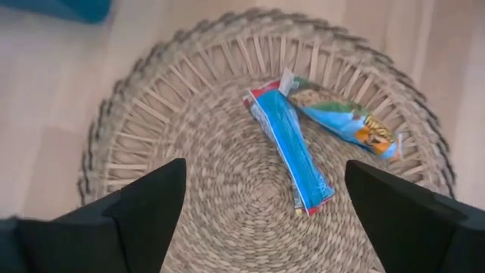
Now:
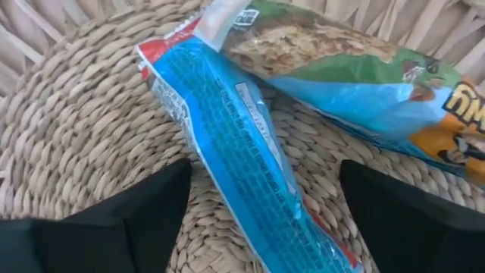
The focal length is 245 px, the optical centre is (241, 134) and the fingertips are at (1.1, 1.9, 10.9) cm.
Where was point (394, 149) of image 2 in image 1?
[348, 141]
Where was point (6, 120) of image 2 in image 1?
[178, 116]
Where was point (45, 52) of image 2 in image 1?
[200, 89]
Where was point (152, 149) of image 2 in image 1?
[243, 135]
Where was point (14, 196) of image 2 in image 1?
[175, 152]
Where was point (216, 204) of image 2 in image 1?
[269, 163]
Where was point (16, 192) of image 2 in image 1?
[176, 150]
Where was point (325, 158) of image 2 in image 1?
[320, 145]
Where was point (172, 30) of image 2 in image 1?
[260, 85]
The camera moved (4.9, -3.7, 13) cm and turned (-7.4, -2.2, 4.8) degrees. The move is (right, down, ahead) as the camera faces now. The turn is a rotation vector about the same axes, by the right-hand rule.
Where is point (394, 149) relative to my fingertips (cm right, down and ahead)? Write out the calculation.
In image 1: (348, 141)
Lens distortion: small
With the camera's turn undone = (348, 141) rotated by (7.4, 2.2, -4.8) degrees = (359, 100)
Shift in y = 100 - 149 = -49 px
Pixels from centre = 100 - 134 = -34 px
Depth = (focal length * move down - pixels from centre * move ahead) / shift = (245 * (-3.7) - (-34) * 13) / (-49) = (-906.5 - (-442)) / (-49) = -464.5 / (-49) = 9.5 cm
Right of the camera = (x - centre x) * depth / focal length = (394 - 241) * 9.5 / 245 = 5.9 cm
Down from the camera = (y - centre y) * depth / focal length = (149 - 134) * 9.5 / 245 = 0.6 cm
Offset = (right, down, depth) - fingertips = (5.9, 0.6, 9.5) - (1.1, 1.9, 10.9) = (4.8, -1.3, -1.4) cm
Would closing now pinch that exact spot? maybe
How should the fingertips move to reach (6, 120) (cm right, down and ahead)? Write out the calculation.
In image 1: (178, 116)
Lens distortion: small
With the camera's turn undone = (178, 116) rotated by (7.4, 2.2, -4.8) degrees = (184, 89)
Shift in x = 184 - 6 = 178 px
Pixels from centre = 184 - 241 = -57 px
Depth = (focal length * move right - pixels from centre * move ahead) / shift = (245 * 4.9 - (-57) * 13) / 178 = (1200.5 - (-741)) / 178 = 1941.5 / 178 = 10.9 cm
Right of the camera = (x - centre x) * depth / focal length = (6 - 241) * 10.9 / 245 = -10.5 cm
Down from the camera = (y - centre y) * depth / focal length = (120 - 134) * 10.9 / 245 = -0.6 cm
Offset = (right, down, depth) - fingertips = (-10.5, -0.6, 10.9) - (1.1, 1.9, 10.9) = (-11.6, -2.5, 0.0) cm
Would closing now pinch that exact spot? no
